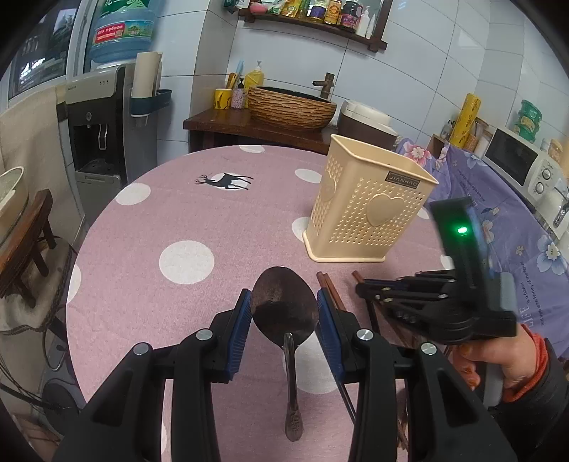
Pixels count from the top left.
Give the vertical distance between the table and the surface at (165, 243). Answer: About 0cm
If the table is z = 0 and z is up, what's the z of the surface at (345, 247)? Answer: About 3cm
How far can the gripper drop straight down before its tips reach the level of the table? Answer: About 10cm
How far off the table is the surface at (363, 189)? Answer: About 12cm
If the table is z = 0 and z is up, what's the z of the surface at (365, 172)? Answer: About 14cm
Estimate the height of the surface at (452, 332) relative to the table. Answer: About 11cm
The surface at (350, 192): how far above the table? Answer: About 11cm
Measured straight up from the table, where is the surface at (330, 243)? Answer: About 3cm
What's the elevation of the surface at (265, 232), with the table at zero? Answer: About 0cm
